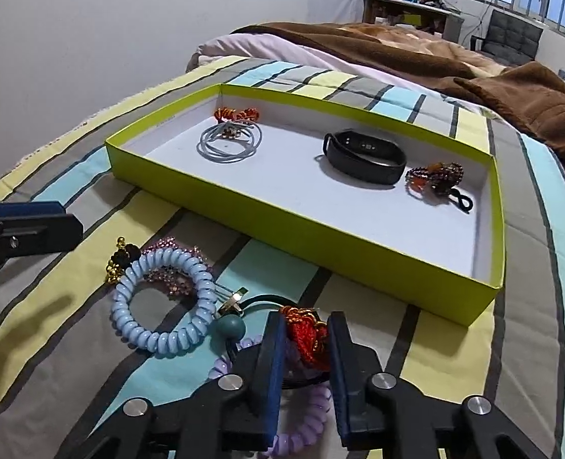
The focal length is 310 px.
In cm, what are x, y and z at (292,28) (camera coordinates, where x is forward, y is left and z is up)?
(74.9, -2.0, 57.0)

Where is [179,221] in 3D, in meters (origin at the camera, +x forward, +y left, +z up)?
(0.195, 0.067, 0.005)

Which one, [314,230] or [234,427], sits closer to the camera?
[234,427]

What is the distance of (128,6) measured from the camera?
931 millimetres

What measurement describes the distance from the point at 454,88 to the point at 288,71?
0.390 m

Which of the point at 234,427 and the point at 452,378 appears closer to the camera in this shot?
the point at 234,427

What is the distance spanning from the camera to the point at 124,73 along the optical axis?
1.110 meters

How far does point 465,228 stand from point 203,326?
0.584ft

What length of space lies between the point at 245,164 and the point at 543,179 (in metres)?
0.313

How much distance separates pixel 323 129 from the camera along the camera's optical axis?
0.901 ft

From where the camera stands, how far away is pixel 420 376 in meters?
0.121

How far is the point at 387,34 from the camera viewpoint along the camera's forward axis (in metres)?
0.911

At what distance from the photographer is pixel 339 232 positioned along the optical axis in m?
0.141

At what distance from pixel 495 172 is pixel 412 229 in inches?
3.44

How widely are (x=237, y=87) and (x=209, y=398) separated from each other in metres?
0.301

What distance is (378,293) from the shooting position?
6.09 inches

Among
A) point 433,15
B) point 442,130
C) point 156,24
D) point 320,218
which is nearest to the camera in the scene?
point 320,218

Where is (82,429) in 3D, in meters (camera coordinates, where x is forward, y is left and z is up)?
(0.095, 0.091, -0.086)

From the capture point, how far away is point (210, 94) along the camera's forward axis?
299 mm

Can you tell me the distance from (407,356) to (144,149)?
25.4cm

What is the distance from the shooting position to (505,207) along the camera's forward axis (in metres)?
0.211

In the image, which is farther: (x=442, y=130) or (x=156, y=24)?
(x=156, y=24)

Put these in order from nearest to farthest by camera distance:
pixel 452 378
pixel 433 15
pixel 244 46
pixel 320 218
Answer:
pixel 452 378 → pixel 320 218 → pixel 244 46 → pixel 433 15
